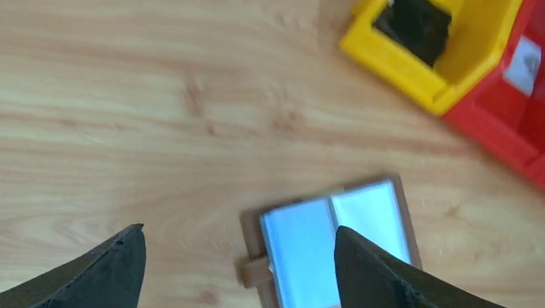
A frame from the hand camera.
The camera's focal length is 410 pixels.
Point (x=180, y=305) and point (x=403, y=186): which of them is farther from the lens?
Point (x=403, y=186).
What is the true 3D distance from point (x=127, y=122) to point (x=403, y=186)? (Unit: millimeters) A rough figure will do.
267 mm.
Give me the depth of point (x=208, y=234). (Unit: millimeters) A rough figure will do.
337 mm.
From the camera, how far is point (x=183, y=154)? (Unit: millimeters) A rough figure will do.
341 mm.
Quick check: how far is point (x=183, y=154) from point (x=208, y=234)? (Unit: millimeters) A rough figure will do.
71 mm.
Range to point (x=186, y=177)? (Unit: millimeters) A rough figure will do.
338 mm.
